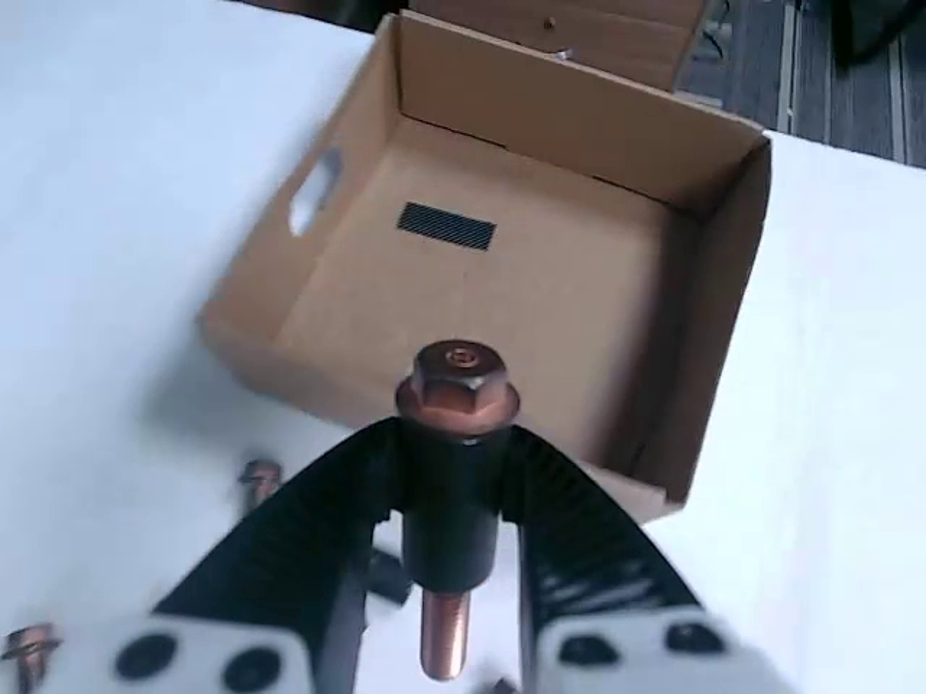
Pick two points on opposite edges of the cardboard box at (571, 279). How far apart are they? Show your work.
Physical size ≈ 19.4 cm
Edge pixels: (282, 186), (731, 331)
Size in pixels = √((731 − 282)² + (331 − 186)²) = 472 px
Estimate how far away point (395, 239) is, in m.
0.336
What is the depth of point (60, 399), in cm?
29.4
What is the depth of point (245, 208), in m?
0.341
